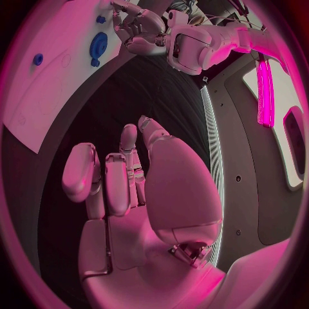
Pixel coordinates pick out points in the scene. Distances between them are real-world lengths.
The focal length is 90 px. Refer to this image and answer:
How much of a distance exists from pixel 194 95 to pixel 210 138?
87.7 centimetres

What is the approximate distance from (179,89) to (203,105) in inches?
44.97

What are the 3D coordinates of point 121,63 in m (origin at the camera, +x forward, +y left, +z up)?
(0.353, 0.164, 0.390)

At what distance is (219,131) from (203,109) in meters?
0.662

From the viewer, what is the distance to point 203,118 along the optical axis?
5.251ft

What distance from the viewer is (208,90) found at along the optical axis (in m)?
2.025

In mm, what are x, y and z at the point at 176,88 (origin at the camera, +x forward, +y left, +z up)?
(1204, -396, 846)

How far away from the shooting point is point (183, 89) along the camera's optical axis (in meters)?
1.372

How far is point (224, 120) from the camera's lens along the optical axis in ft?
4.476

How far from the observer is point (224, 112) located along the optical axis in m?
1.407

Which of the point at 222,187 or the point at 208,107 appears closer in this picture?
the point at 222,187

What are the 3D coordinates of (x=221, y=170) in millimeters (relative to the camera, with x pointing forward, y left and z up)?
(1138, -1139, -205)

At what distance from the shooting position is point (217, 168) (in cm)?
119.6

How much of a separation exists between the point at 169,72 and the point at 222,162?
60.02 inches

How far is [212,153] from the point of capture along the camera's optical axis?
1366 mm

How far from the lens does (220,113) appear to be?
1495mm

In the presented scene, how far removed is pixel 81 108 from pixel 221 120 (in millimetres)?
2143

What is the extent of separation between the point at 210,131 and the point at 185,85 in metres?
0.945

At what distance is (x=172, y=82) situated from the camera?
1.192 metres
